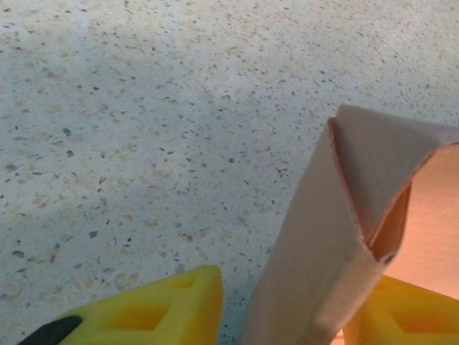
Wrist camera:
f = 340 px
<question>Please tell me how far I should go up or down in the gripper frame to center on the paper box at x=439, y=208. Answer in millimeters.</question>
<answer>up by 10 mm</answer>
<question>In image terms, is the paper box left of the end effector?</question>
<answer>no</answer>
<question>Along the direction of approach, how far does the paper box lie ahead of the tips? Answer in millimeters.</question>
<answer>approx. 23 mm</answer>
